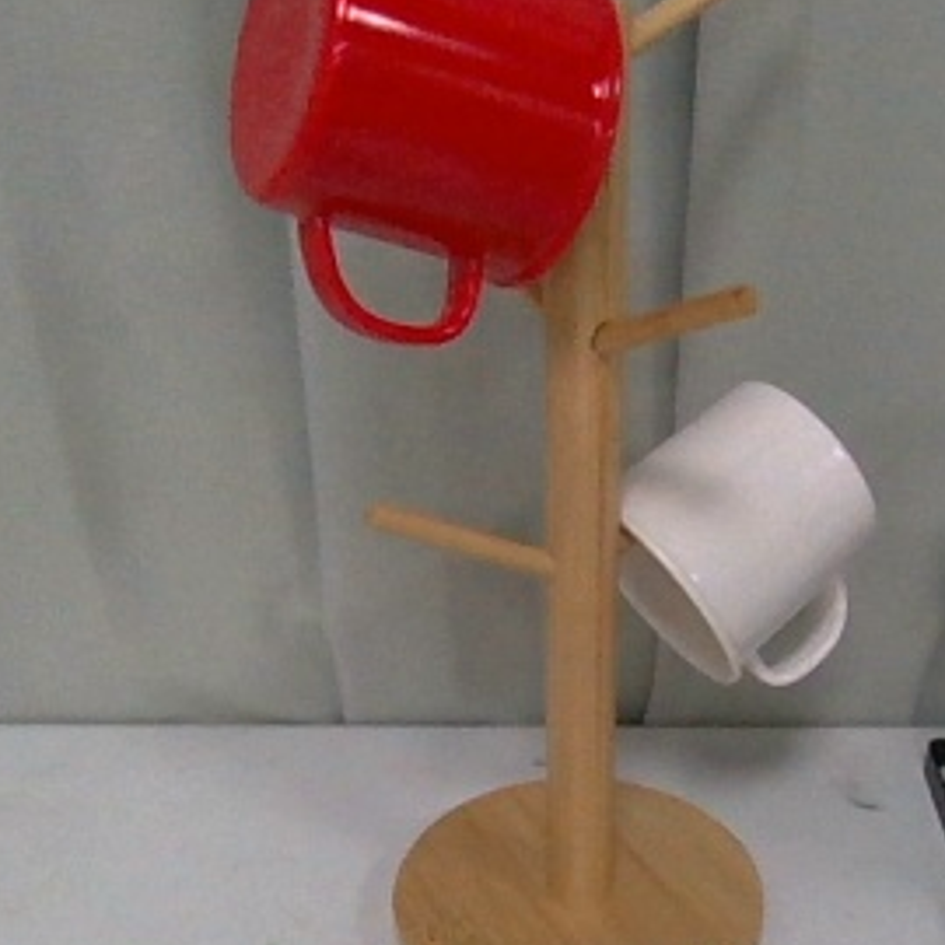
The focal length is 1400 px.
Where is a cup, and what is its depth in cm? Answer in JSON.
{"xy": [750, 509], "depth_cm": 40.6}
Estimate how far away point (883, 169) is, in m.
0.420
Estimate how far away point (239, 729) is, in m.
0.575
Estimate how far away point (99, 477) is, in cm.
48.9
